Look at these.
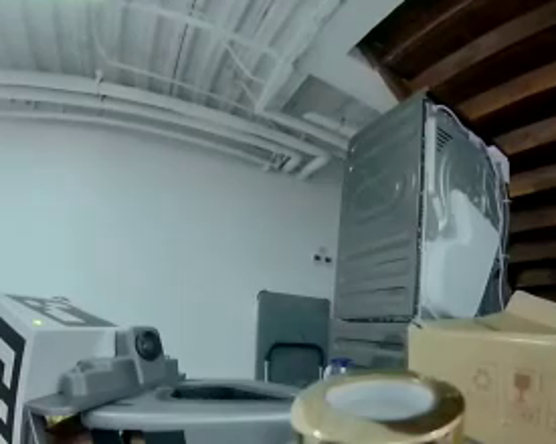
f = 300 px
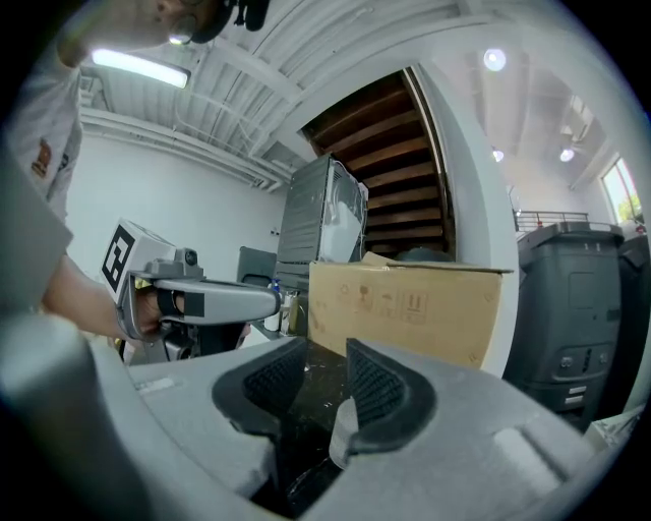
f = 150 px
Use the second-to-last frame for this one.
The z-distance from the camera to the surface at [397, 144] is 4 ft.
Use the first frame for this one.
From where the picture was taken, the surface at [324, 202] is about 11 ft away.
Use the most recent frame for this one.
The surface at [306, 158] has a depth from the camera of 7 ft.
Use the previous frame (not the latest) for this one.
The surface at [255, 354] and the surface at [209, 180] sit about 5 ft from each other.
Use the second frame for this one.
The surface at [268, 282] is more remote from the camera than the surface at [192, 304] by 8 ft.
